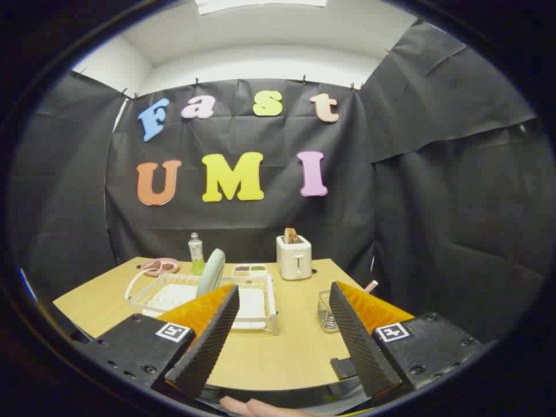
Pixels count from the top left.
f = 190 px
please estimate depth for the small divided dish located at (250,268)
A rough figure will do.
81 cm
In this picture, how far from the camera is pixel (332,114)? A rough figure will do.
109 cm
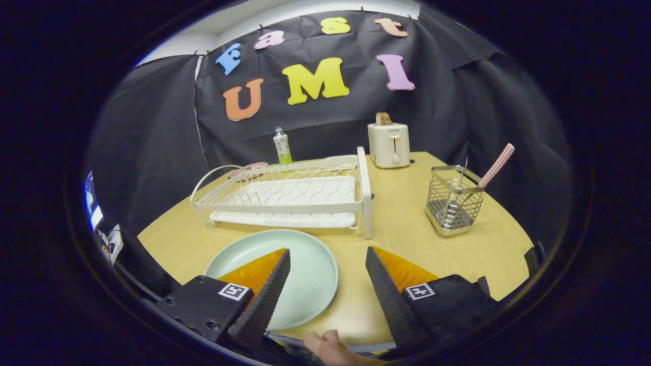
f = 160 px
please estimate depth for pixel (247,128)
A rough figure will do.
85 cm
In this picture, how far from the camera is the white toaster located at (389,144)? A rough figure will do.
50 cm
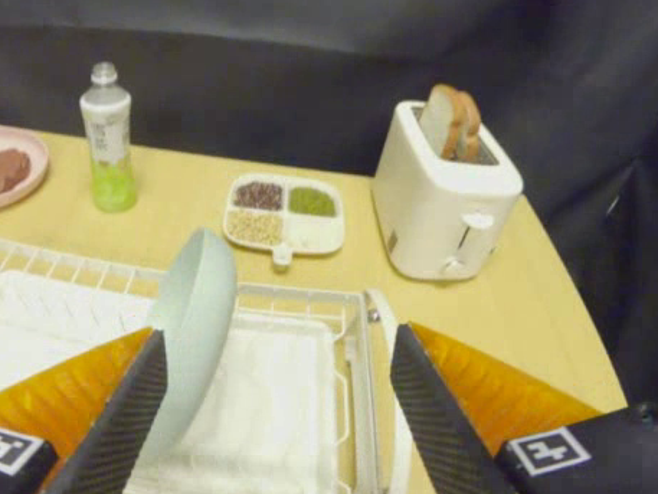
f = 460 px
please estimate depth for pixel (85,41)
A rough figure will do.
62 cm
In this picture, how far from the camera is pixel (362,5)? A rough figure will do.
63 cm
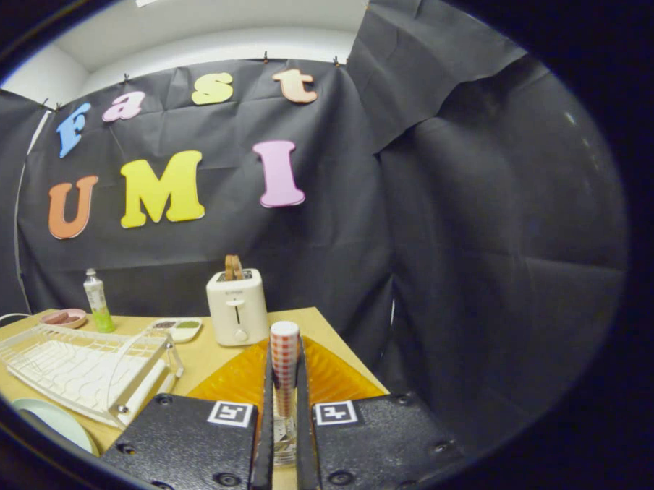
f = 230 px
please estimate depth for the small white dish located at (179,330)
A rough figure will do.
47 cm
In this picture, how far from the camera is pixel (367,114)? A rough figure will do.
90 cm
